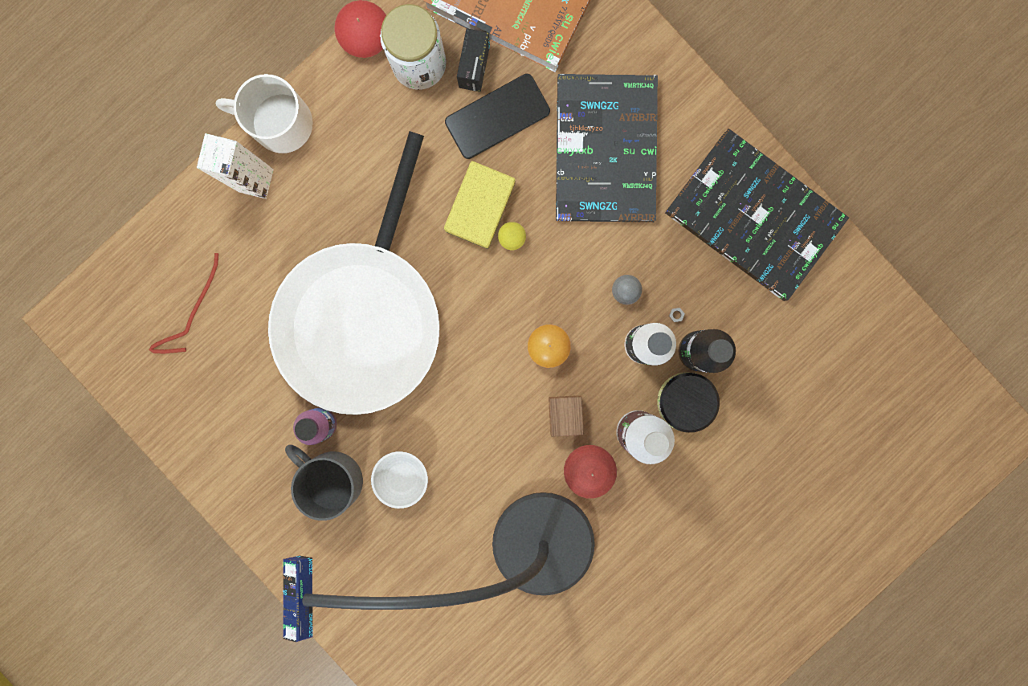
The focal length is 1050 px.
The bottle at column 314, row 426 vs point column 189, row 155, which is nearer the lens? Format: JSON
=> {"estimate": "bottle at column 314, row 426"}
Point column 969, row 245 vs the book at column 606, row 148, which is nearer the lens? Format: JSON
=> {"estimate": "book at column 606, row 148"}
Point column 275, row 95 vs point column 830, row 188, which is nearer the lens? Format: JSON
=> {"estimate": "point column 275, row 95"}
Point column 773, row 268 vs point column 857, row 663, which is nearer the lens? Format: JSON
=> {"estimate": "point column 773, row 268"}
